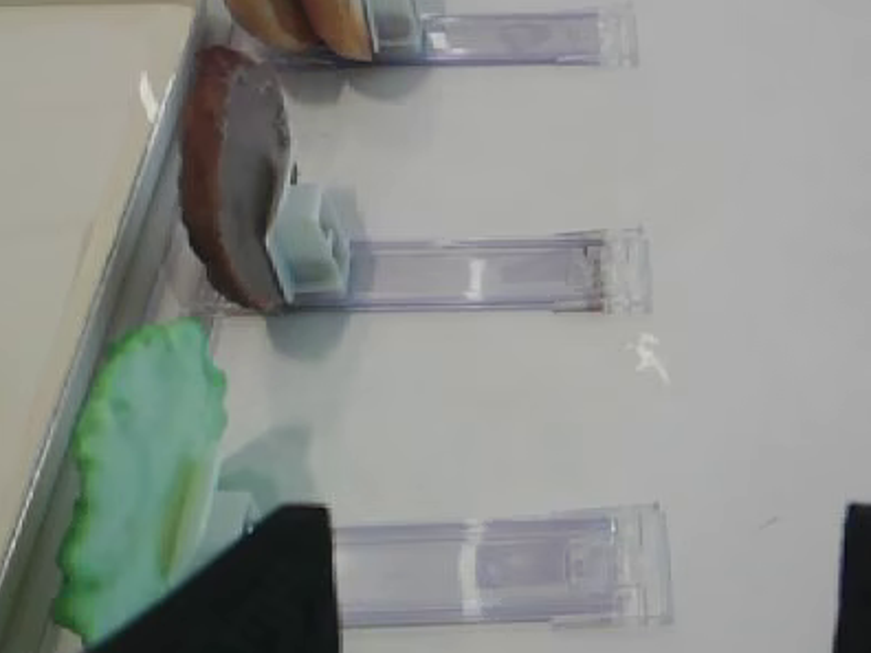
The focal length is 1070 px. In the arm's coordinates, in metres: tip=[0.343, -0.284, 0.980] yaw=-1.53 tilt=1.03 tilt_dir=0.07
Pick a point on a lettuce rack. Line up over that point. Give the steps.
Lettuce rack: at (493, 568)
Going straight down, the gripper lands: below the picture
Gap right in the picture ≈ -0.037 m
Gap up in the picture ≈ 0.101 m
Picture right, in the arm's axes = (cos(yaw), sin(yaw)) = (cos(-1.53), sin(-1.53)) = (0.041, -0.999)
Picture up, in the arm's axes = (-sin(yaw), cos(yaw)) = (0.999, 0.041)
Move = gap right × picture right + gap up × picture up = -0.037 × (0.041, -0.999) + 0.101 × (0.999, 0.041) = (0.099, 0.041) m
New position = tip + move = (0.343, -0.284) + (0.099, 0.041) = (0.442, -0.243) m
Length of the move = √(0.099² + 0.041²) = 0.107 m
Lined up before the move (within 0.02 m)? 0.107 ≥ 0.02, so no
